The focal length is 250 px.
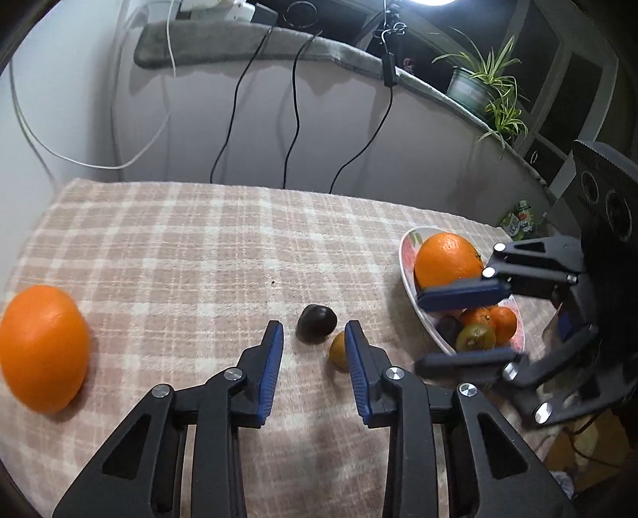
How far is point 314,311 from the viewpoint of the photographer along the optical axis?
0.502ft

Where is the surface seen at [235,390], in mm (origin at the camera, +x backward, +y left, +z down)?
(-72, 27, 42)

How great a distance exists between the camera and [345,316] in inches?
7.13

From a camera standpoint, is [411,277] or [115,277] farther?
[411,277]

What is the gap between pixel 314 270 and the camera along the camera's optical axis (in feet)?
0.662

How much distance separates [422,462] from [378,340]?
0.448 feet

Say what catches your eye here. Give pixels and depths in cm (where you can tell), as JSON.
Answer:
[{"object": "lone orange", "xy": [41, 349]}, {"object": "flowered plate", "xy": [408, 255], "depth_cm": 21.1}, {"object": "small brown fruit", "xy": [339, 352]}, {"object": "dark round fruit", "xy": [316, 324], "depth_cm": 15.0}, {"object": "greenish fruit", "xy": [474, 337], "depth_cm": 14.7}]

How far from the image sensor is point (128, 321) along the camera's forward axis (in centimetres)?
12.3

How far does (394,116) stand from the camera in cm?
39.1

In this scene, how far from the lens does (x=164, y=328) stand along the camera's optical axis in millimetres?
131

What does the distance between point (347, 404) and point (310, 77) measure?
0.428 metres

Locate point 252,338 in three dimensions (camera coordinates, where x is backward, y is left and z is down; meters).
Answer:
(-0.148, 0.039, 0.047)

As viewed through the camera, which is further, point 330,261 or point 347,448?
point 330,261

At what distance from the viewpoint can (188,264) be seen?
0.167 m

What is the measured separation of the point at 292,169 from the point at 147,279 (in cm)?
36.6

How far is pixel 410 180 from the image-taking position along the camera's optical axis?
52.5 cm

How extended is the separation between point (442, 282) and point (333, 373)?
0.364ft

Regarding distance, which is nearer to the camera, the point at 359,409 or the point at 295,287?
the point at 359,409
